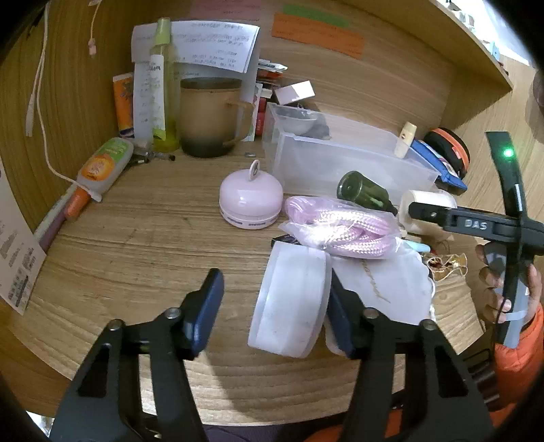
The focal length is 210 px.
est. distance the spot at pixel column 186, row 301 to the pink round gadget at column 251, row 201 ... 0.113 m.
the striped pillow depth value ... Not visible.
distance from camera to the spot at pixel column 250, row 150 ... 0.331 m.
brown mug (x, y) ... column 214, row 116
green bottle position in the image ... column 364, row 190
